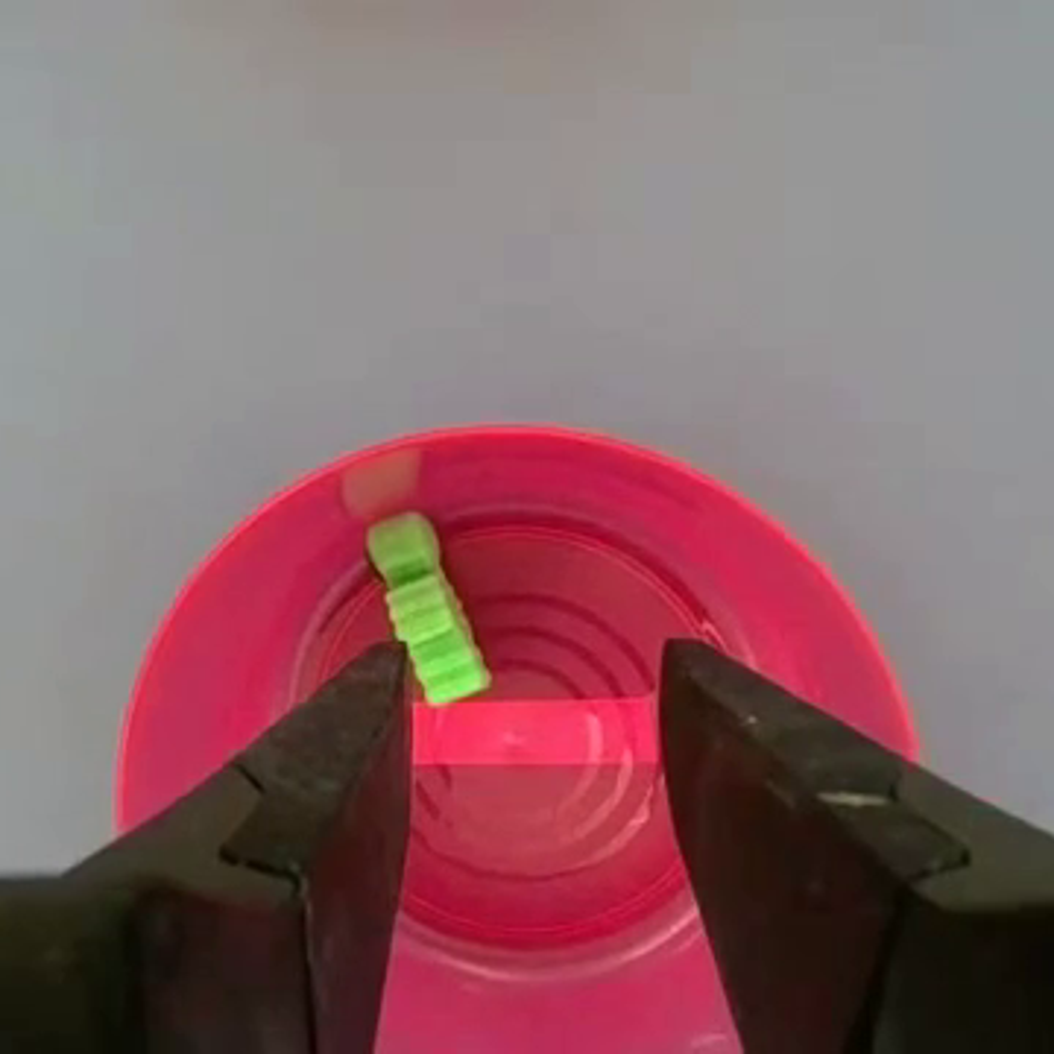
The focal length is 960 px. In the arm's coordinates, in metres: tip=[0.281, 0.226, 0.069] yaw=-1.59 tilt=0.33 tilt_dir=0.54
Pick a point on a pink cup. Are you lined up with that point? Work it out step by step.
Pink cup: pixel (610, 557)
Going straight down, the gripper lands at: (577, 594)
Offset right in the image ~ 0.006 m
Offset up in the image ~ 0.007 m
Image right, in the arm's axes = (cos(yaw), sin(yaw)) = (cos(-1.59), sin(-1.59)) = (-0.019, -1.000)
Image up, in the arm's axes = (-sin(yaw), cos(yaw)) = (1.000, -0.019)
Move = offset right * image right + offset up * image up = 0.006 * (-0.019, -1.000) + 0.007 * (1.000, -0.019) = (0.007, -0.006) m
New position = tip + move = (0.281, 0.226) + (0.007, -0.006) = (0.288, 0.220) m
Distance to move = sqrt(0.007**2 + (-0.006)**2) = 0.009 m
Lined up (within 0.02 m)? 0.009 < 0.02, so yes
